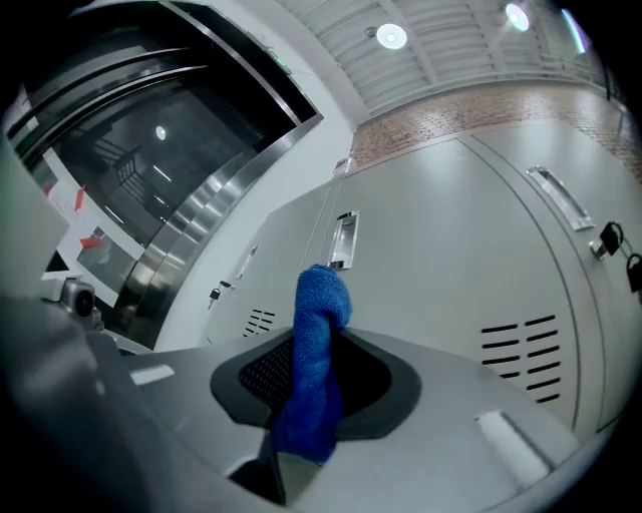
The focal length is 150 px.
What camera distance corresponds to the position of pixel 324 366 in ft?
0.267

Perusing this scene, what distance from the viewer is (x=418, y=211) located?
0.161 m

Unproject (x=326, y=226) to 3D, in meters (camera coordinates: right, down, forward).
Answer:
(0.010, -0.047, 0.256)

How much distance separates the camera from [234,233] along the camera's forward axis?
44.8 cm

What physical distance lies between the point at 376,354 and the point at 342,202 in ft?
0.836

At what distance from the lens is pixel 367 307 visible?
0.136 m

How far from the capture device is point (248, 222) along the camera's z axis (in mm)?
495

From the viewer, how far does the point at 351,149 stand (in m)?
1.773

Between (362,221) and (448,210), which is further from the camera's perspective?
(362,221)

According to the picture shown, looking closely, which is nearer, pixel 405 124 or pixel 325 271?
pixel 325 271

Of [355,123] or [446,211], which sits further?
[355,123]

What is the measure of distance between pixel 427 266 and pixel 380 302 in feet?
0.181

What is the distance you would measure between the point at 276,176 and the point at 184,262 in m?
0.521

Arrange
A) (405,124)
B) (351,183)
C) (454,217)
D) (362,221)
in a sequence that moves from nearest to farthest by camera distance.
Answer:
1. (454,217)
2. (362,221)
3. (351,183)
4. (405,124)

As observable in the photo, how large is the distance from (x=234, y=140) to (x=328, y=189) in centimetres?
80.6

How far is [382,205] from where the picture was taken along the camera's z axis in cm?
20.4

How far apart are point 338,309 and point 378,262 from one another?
88mm

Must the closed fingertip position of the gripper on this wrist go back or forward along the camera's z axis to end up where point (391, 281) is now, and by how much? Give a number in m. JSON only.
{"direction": "forward", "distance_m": 0.030}

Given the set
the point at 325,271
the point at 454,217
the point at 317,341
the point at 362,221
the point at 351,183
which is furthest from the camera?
the point at 351,183

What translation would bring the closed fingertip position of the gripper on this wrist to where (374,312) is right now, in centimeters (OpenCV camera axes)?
(5.6, -0.1, 2.2)

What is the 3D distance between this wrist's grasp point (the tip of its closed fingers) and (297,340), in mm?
24

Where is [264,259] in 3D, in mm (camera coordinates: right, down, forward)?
(-126, 10, 329)

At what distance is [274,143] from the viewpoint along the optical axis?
63.7cm

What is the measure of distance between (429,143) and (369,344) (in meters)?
0.360

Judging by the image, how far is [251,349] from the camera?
6.7 centimetres

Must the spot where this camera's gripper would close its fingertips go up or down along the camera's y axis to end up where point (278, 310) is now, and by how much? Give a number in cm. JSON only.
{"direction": "down", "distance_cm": 2.5}

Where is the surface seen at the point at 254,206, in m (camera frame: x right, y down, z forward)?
(-0.246, -0.178, 0.524)
